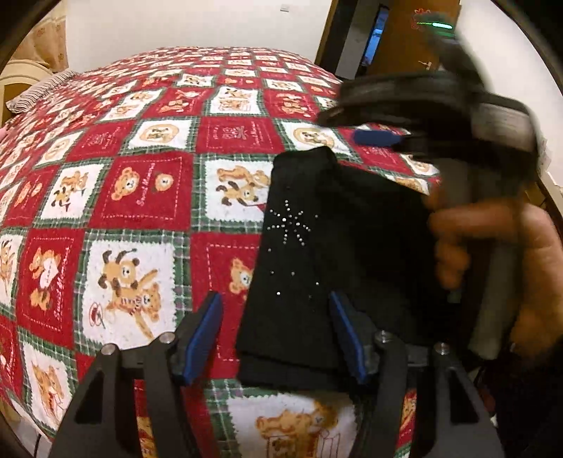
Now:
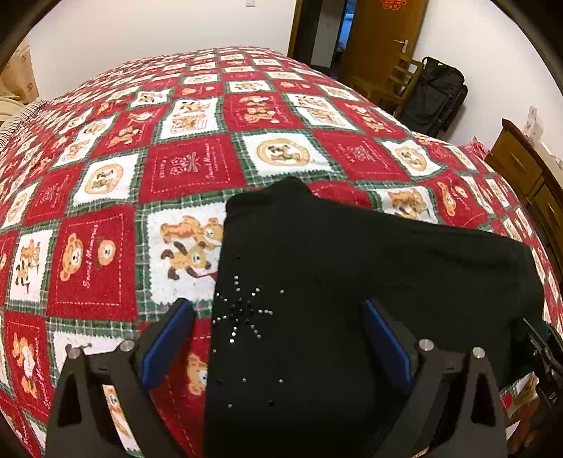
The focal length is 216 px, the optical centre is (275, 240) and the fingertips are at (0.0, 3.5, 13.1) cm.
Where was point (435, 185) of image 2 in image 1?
[434, 181]
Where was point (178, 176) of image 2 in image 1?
[230, 140]
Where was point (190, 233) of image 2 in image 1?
[243, 176]
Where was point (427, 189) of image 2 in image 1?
[427, 182]
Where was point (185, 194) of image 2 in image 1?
[237, 152]
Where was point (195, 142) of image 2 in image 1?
[241, 119]
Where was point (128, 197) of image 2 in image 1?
[186, 148]
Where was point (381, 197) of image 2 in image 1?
[389, 179]
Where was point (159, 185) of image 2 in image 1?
[213, 143]
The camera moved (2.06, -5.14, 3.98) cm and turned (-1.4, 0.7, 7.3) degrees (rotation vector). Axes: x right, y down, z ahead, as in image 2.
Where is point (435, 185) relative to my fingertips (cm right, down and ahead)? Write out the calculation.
Same point in image 1: (434, 181)
Lens distortion: too large to triangulate
Depth by eye ≈ 19.3 cm
Right of the camera ≈ 18.6 cm
Down from the camera ≈ -6.4 cm
Offset = (right, down, depth) - fingertips = (18.6, -6.4, 19.3) - (0.0, 3.5, 13.1) = (18.6, -9.9, 6.2) cm
Between the fingers? no
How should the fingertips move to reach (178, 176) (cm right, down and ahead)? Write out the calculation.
Same point in image 1: (230, 140)
Lens distortion: too large to triangulate
Depth by eye ≈ 17.4 cm
Right of the camera ≈ -8.6 cm
Down from the camera ≈ -5.7 cm
Offset = (right, down, depth) - fingertips = (-8.6, -5.7, 17.4) - (0.0, 3.5, 13.1) = (-8.6, -9.2, 4.3) cm
Between the fingers? no
